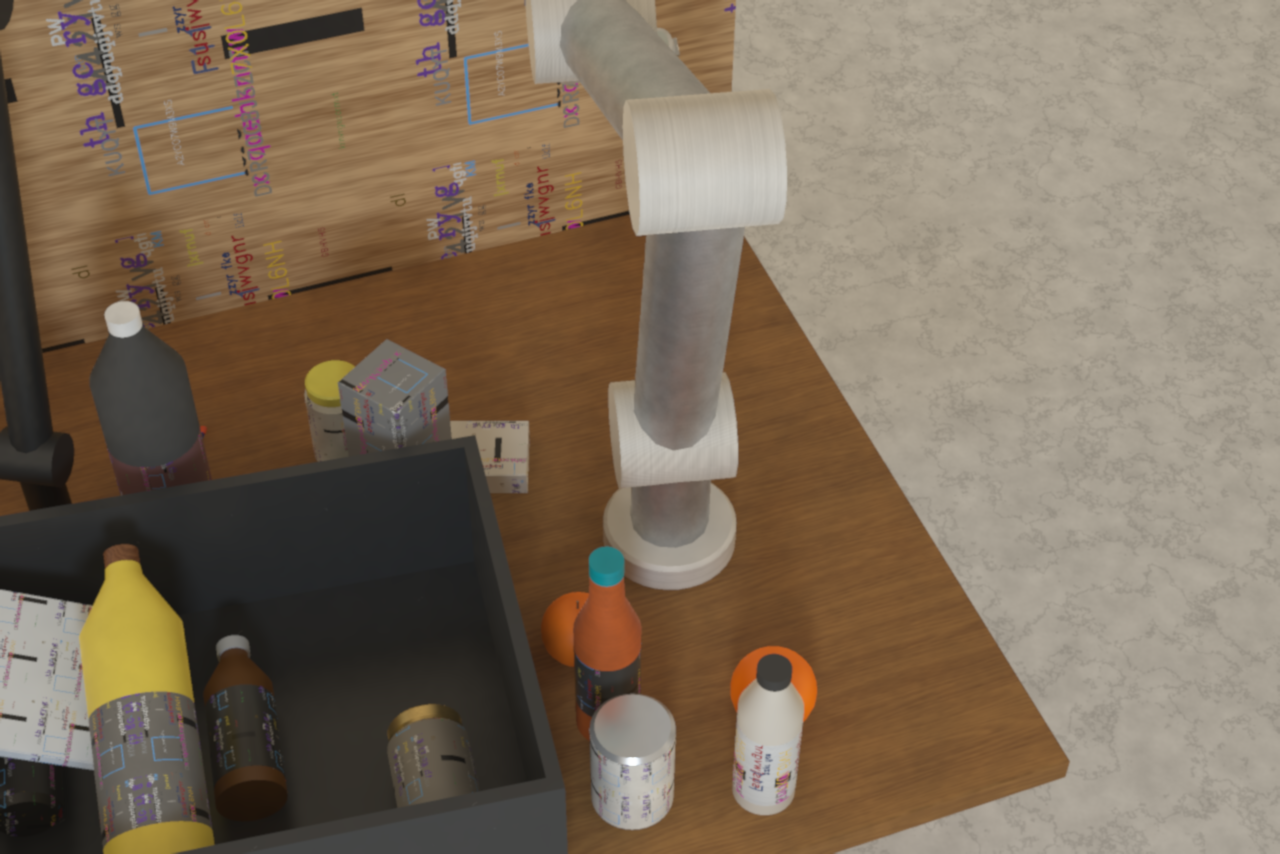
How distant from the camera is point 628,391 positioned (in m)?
1.803

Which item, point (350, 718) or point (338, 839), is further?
point (350, 718)

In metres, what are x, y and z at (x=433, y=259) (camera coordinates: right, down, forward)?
(-0.239, -0.194, 2.243)

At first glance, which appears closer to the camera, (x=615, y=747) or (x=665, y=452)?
(x=615, y=747)

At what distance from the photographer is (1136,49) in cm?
411.9

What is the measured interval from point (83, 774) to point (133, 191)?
0.625 meters

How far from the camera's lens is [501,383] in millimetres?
2107

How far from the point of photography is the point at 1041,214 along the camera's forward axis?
3.744 metres

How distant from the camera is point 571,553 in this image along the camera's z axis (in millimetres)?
1942

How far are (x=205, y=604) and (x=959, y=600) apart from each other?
73.6 centimetres

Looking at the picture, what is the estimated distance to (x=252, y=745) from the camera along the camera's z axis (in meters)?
1.705

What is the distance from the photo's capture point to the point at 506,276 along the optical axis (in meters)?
2.227

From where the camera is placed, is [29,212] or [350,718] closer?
[350,718]

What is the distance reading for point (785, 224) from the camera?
3720 mm

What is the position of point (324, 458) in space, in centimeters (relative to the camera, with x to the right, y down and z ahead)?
(-32.6, 3.3, 200.2)

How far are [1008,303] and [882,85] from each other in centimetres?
68.7

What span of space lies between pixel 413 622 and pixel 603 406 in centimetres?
34.6
